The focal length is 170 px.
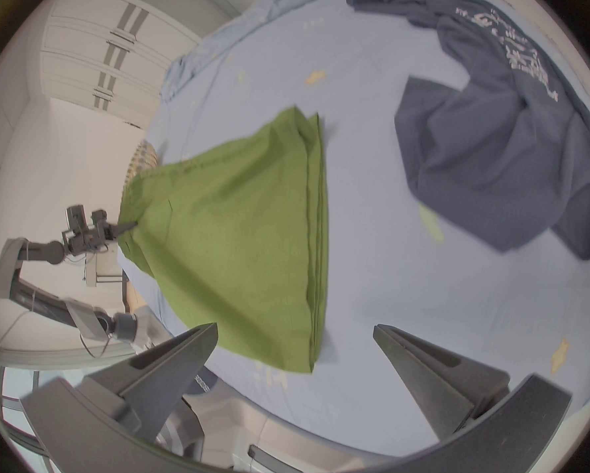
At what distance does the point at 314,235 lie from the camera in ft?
0.519

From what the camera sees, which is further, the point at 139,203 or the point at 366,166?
the point at 139,203

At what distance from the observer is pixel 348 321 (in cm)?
13.2

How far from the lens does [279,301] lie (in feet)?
0.534

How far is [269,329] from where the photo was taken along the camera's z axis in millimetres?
164

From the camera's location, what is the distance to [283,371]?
153 millimetres

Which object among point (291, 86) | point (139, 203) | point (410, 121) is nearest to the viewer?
point (410, 121)

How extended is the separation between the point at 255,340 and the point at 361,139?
0.759ft

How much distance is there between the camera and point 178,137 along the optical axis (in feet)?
1.303

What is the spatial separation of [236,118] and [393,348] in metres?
0.356

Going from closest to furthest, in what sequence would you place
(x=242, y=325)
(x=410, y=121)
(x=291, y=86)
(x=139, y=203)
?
(x=410, y=121), (x=242, y=325), (x=291, y=86), (x=139, y=203)

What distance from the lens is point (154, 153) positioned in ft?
1.445

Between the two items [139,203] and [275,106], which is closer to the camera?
[275,106]

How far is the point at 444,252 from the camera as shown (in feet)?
0.342

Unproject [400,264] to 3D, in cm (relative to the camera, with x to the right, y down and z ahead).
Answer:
(8.2, 2.1, 12.0)

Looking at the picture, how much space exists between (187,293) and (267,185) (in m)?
0.184

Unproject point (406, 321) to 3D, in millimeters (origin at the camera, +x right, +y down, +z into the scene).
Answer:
(88, 65, 110)

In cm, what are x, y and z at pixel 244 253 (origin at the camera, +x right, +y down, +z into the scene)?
(-5.9, 2.0, 19.3)

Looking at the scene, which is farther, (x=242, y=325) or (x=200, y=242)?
(x=200, y=242)

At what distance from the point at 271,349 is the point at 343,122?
24.9 centimetres

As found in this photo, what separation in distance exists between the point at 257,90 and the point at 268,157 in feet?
0.572

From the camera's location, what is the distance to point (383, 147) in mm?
137

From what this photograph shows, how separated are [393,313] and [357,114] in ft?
0.627
